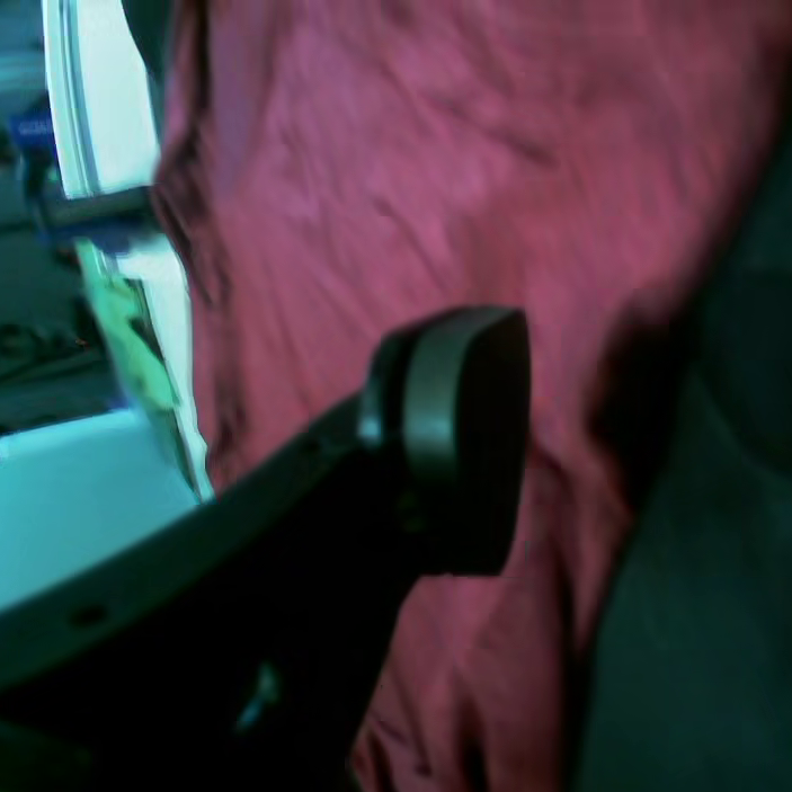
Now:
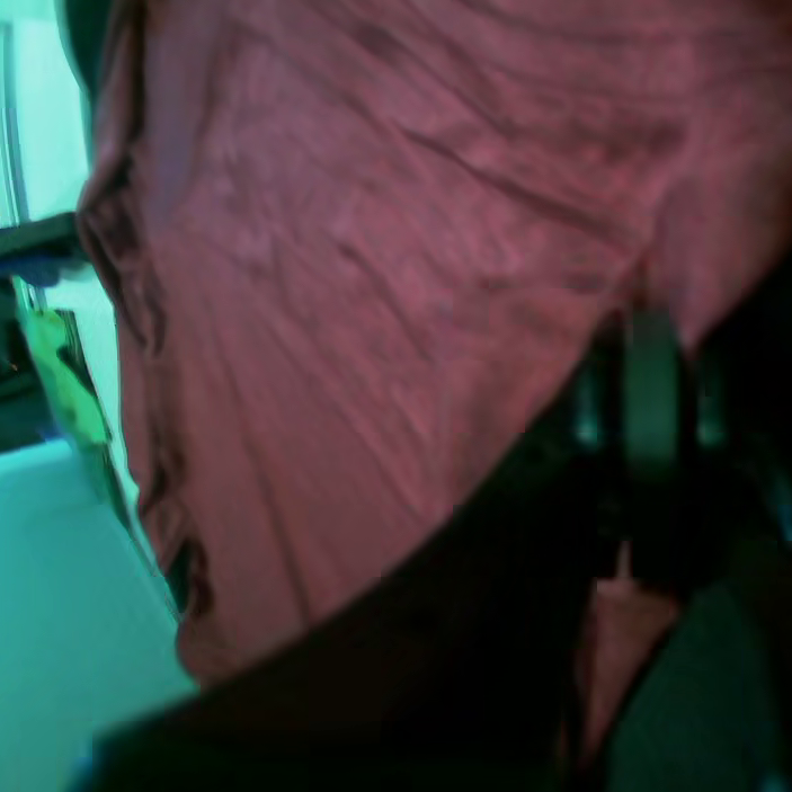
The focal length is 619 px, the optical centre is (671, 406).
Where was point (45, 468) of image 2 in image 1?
[114, 433]
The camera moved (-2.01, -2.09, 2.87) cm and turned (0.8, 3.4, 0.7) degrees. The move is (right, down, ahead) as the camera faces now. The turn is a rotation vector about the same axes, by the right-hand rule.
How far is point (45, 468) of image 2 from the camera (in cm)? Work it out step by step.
Same point in image 1: (114, 433)
Lens distortion: too large to triangulate
Depth by eye ≈ 94.2 cm
